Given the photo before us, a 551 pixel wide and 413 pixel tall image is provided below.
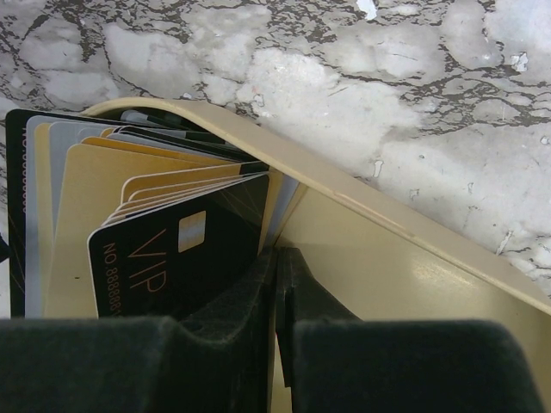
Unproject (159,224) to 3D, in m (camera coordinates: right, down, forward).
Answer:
(-0.035, 0.006, 0.117)

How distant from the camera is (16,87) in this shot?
0.532ft

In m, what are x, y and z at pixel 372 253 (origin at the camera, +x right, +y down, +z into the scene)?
(0.039, 0.019, 0.148)

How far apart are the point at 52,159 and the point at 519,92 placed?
0.497ft

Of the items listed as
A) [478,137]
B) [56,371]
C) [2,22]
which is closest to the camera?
[56,371]

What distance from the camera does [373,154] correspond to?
0.140 metres

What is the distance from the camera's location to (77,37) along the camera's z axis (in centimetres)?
15.1

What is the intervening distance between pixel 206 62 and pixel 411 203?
0.312 ft

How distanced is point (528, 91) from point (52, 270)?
169mm

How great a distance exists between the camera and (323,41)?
0.133 meters

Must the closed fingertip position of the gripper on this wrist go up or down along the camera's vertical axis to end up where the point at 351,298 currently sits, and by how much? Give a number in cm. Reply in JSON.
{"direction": "down", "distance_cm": 2.0}

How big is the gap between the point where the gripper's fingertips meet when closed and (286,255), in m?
0.020

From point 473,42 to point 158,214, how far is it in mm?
119

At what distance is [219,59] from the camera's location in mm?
142

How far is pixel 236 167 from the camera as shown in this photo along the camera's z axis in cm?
12.2

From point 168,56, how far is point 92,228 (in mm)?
72

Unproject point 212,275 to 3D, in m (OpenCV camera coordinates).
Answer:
(-0.023, 0.025, 0.137)

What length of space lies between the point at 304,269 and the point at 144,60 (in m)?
0.102

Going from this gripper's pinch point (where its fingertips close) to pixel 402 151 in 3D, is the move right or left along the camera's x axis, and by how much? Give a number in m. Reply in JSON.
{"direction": "right", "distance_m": 0.045}

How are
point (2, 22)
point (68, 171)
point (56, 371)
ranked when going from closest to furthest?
point (56, 371) < point (68, 171) < point (2, 22)

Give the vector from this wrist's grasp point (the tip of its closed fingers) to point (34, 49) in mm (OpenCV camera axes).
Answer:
(-99, -83, 7)

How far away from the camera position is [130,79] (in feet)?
0.496

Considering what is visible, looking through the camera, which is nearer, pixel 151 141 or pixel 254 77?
pixel 151 141

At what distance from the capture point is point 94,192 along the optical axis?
11.2 cm

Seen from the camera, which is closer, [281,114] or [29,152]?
[29,152]

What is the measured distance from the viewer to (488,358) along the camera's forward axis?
3.0 centimetres

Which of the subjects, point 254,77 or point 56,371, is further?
point 254,77
